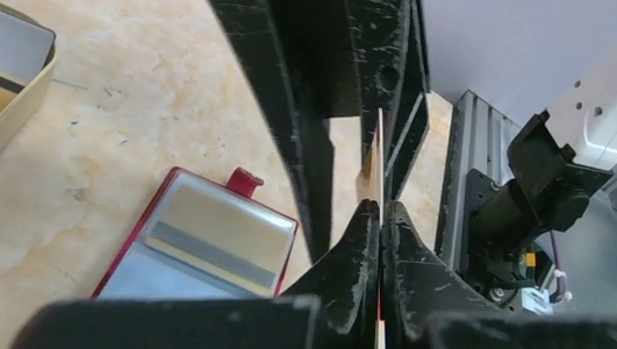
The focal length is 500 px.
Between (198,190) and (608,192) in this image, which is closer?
(198,190)

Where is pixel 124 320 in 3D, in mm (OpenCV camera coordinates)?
(-12, 9, 35)

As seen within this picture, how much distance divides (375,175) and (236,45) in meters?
0.07

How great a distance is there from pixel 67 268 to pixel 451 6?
0.60 meters

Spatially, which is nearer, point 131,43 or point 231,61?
point 131,43

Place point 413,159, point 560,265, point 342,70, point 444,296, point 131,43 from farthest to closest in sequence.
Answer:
point 560,265 > point 131,43 > point 413,159 > point 342,70 > point 444,296

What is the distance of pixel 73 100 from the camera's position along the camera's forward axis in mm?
390

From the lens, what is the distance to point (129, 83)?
42.9 centimetres

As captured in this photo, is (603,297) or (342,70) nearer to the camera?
(342,70)

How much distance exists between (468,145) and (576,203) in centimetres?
23.7

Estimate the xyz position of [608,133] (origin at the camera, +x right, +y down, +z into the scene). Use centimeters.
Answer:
(24.9, -3.4, 38.5)

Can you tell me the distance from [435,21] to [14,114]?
1.889 feet

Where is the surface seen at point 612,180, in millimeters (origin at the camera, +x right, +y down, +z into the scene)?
(504, 12, 770)

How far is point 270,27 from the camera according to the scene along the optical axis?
0.588 ft

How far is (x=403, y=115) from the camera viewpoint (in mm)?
219

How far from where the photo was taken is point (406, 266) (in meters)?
0.09

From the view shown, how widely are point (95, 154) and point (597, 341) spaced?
1.236 ft

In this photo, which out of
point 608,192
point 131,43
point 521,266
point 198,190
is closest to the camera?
point 198,190

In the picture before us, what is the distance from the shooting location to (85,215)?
0.34 meters

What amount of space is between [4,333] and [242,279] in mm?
128

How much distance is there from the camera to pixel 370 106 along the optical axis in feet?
0.61

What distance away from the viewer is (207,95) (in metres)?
0.47

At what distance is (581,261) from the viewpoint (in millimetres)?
593
